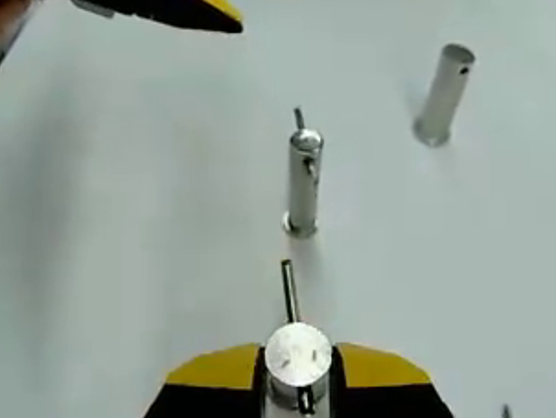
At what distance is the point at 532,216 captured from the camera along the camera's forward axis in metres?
0.200

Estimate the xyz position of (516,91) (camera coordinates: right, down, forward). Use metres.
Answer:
(0.194, -0.091, 0.262)

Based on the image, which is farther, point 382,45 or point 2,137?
point 382,45

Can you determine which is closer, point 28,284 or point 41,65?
point 28,284

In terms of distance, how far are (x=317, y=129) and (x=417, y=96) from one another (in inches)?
3.21

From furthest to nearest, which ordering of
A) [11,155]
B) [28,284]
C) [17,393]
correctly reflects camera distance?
[11,155] → [28,284] → [17,393]

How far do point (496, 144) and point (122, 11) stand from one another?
0.792 ft

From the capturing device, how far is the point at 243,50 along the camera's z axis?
287 millimetres

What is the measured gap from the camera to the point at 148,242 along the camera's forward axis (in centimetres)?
19.7

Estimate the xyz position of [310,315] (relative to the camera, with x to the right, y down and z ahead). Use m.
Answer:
(0.015, 0.050, 0.176)

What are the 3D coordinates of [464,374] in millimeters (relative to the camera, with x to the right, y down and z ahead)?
(86, 79, 156)

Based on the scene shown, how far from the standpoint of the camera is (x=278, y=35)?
0.980 ft

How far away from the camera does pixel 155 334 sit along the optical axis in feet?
0.561

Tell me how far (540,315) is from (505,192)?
3.15 inches

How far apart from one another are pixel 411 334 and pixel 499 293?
0.180 feet

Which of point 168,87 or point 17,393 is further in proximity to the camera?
point 168,87

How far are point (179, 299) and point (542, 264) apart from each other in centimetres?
19.6

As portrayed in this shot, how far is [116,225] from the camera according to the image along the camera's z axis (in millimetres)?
202

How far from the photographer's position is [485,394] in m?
0.149

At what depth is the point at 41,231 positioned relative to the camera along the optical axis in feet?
0.655

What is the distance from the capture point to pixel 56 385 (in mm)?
153

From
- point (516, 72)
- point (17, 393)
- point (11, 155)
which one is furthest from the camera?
point (516, 72)

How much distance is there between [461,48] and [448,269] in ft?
0.393
